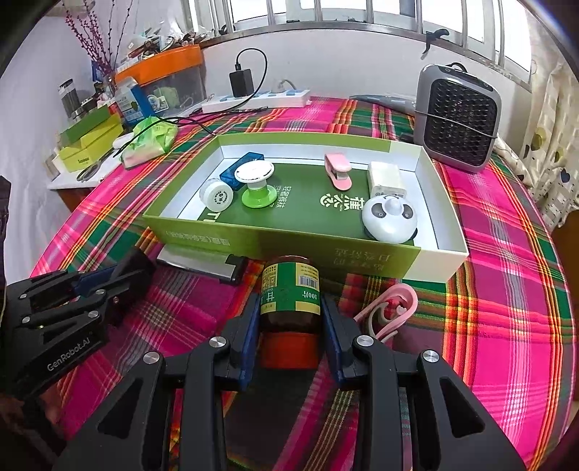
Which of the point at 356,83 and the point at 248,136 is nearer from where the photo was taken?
the point at 248,136

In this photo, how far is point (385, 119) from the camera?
0.339 m

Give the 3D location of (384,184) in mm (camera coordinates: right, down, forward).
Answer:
(83, -51, 173)

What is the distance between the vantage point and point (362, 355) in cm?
7.2

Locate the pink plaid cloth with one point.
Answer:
(507, 290)

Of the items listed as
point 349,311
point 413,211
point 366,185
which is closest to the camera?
point 349,311

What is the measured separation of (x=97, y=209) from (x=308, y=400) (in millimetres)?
366

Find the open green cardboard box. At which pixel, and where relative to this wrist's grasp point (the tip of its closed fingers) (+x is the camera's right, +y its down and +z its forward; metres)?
[282, 237], offset (-0.004, -0.040, 0.003)

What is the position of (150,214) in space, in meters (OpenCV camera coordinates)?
(-0.115, -0.024, 0.160)

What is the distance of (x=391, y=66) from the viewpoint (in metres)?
0.410

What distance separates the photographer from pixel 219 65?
1.737ft

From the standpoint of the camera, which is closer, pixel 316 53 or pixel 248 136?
pixel 248 136

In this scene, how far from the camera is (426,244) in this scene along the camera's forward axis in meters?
0.153

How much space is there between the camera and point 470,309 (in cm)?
11.4

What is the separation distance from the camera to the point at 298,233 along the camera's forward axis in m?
0.126

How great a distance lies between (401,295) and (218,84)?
79.5 centimetres

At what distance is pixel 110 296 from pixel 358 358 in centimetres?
14.9

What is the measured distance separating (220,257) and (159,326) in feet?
0.228

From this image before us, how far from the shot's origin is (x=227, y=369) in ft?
0.224
